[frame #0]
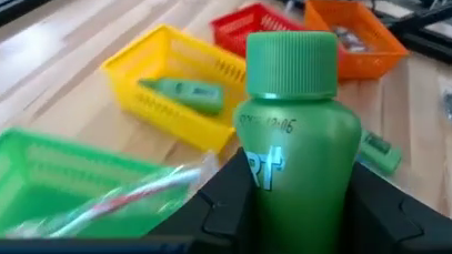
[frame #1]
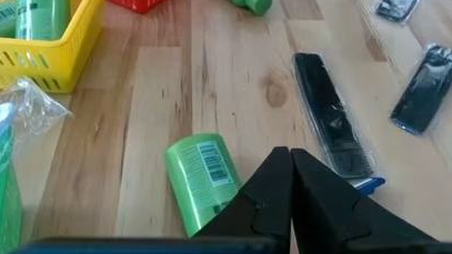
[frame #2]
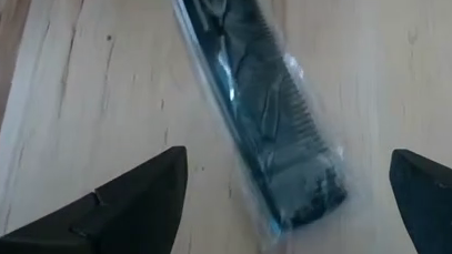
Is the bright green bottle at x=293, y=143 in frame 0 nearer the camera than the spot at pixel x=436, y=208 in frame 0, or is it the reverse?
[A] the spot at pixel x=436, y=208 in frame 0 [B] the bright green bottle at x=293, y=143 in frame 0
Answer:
[B]
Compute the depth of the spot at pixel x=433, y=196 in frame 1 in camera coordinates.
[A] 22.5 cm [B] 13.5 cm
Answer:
[A]
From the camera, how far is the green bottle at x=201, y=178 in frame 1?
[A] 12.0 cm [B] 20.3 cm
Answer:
[B]
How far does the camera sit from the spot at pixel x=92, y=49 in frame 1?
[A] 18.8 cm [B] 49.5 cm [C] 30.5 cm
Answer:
[C]
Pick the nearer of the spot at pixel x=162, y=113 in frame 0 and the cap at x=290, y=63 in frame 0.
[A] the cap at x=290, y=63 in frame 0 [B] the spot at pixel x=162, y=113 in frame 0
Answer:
[A]
